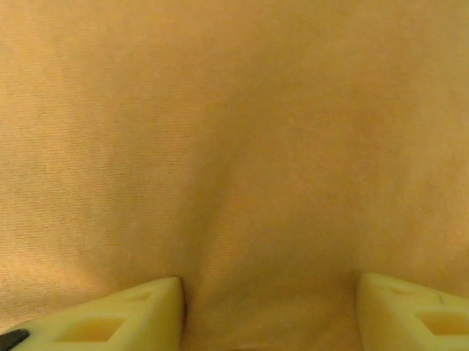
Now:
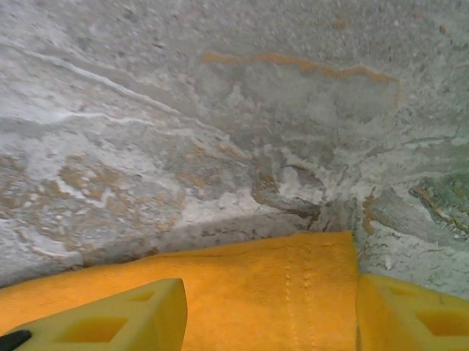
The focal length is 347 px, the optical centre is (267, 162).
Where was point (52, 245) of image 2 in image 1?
out of view
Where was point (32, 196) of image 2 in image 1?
out of view
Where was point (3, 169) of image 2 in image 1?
out of view
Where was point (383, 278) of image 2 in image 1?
on the gripper
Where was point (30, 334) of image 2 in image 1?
on the gripper
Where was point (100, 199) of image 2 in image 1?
out of view
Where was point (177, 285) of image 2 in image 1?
on the gripper
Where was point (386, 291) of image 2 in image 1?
on the gripper
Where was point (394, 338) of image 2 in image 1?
on the gripper
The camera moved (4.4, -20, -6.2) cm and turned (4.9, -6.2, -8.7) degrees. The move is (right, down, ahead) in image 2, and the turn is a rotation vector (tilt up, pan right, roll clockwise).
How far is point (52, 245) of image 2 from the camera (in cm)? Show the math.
In image 1: out of view, so can't triangulate
Depth by eye ≈ 13.5 cm
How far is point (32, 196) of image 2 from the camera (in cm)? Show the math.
In image 1: out of view, so can't triangulate
Depth by eye ≈ 13.4 cm
